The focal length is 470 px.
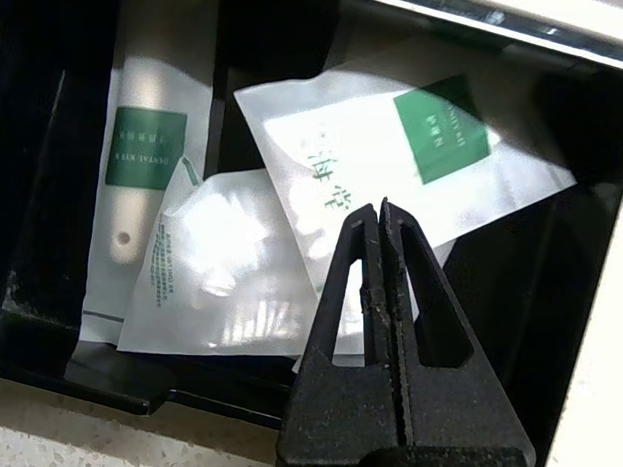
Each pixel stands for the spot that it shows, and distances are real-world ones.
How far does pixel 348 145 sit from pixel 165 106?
66mm

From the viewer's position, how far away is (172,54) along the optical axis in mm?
171

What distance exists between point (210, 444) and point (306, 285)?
83 mm

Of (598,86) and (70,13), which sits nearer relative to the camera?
(598,86)

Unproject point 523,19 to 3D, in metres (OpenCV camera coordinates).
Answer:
(0.059, -0.060, 0.129)

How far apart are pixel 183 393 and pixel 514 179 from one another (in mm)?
133

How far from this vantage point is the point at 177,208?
0.537 feet

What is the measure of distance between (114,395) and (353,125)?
11.2 cm

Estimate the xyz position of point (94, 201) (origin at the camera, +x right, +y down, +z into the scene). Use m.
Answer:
(-0.083, -0.012, 0.188)

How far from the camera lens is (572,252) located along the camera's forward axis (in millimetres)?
157

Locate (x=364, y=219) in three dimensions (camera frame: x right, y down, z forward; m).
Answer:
(0.014, -0.004, 0.124)

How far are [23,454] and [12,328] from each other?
5.4cm

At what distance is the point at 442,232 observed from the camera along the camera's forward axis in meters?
0.157

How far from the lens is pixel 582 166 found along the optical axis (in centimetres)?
16.2

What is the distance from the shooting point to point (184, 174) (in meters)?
0.170

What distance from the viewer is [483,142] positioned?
0.159m

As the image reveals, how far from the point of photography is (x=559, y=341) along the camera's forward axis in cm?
15.2

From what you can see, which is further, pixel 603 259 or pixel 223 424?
pixel 223 424

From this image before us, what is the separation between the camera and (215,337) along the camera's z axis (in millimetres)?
162

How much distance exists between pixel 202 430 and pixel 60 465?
0.058 m

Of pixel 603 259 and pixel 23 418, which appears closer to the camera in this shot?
pixel 603 259
